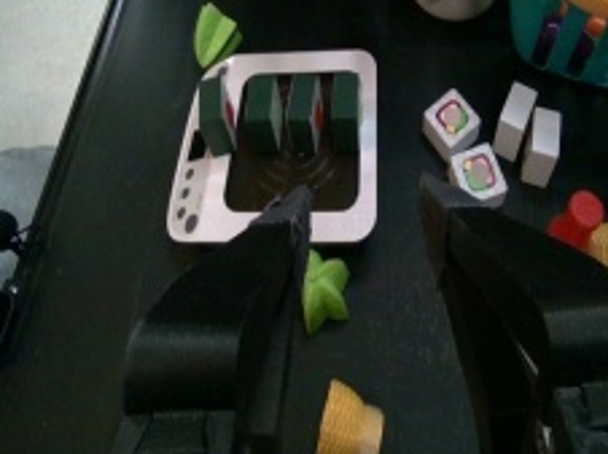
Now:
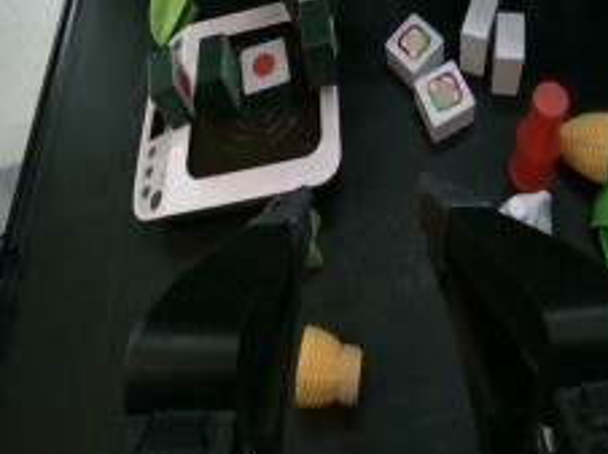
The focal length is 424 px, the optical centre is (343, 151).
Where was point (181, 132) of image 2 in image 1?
[221, 161]
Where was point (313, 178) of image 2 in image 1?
[348, 234]
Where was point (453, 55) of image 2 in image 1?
[488, 137]
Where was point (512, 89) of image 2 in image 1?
[542, 182]
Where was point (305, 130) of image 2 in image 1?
[342, 184]
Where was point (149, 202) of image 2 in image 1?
[184, 225]
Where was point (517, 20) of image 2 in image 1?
[554, 118]
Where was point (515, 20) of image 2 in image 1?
[551, 117]
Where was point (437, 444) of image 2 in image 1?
out of view
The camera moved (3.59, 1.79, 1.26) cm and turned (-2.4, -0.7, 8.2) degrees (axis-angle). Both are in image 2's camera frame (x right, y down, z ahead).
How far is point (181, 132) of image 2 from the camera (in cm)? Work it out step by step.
In image 1: (221, 161)
Lens distortion: small
Without the rotation = (221, 161) rotated by (2.4, 0.7, -8.2) degrees = (228, 160)
Parallax in x = 228 - 181 = 47 px
Pixels from centre = 228 - 343 = -115 px
Depth = (focal length * move right - pixels from centre * move ahead) / parallax = (424 * 3.59 - (-115) * 1.26) / 47 = (1522.16 - (-144.9)) / 47 = 1667.06 / 47 = 35.5 cm
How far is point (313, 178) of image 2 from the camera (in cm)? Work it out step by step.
In image 1: (348, 234)
Lens distortion: small, but non-square pixels can throw off triangulation
Depth by eye ≈ 31.6 cm
